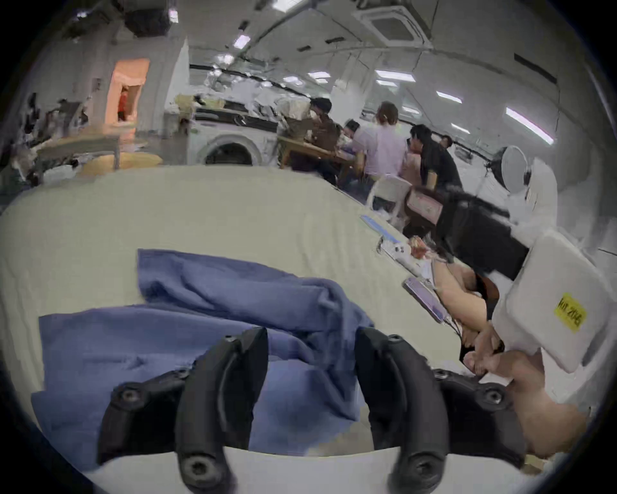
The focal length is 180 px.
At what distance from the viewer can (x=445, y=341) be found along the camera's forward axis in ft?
1.067

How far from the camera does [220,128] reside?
0.868 metres

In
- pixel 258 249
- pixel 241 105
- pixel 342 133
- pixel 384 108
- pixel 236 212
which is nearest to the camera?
pixel 258 249

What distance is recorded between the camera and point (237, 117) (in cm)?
88.1

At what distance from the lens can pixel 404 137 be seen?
1173 millimetres

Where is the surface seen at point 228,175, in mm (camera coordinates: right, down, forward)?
(-344, -309, 695)

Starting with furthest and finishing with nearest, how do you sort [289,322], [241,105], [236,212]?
[241,105]
[236,212]
[289,322]

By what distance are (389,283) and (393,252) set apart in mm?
174

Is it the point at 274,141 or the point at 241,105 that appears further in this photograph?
the point at 241,105

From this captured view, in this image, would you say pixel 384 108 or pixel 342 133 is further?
pixel 342 133

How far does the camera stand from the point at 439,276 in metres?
0.549

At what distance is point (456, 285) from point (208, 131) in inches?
55.45

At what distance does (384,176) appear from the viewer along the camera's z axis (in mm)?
1119

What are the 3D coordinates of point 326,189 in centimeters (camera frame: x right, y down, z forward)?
(9.6, -31.4, 96.4)

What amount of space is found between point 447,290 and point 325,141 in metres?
1.353

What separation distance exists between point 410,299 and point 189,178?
0.831 metres

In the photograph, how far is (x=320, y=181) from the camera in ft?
3.616

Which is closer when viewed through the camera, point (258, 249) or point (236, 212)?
point (258, 249)

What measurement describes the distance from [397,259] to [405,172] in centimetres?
108.1

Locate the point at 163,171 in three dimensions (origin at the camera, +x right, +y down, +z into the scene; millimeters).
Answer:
(-588, -306, 547)

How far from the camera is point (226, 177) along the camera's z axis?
669mm

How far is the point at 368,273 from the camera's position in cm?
44.4

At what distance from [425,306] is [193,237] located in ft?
1.899
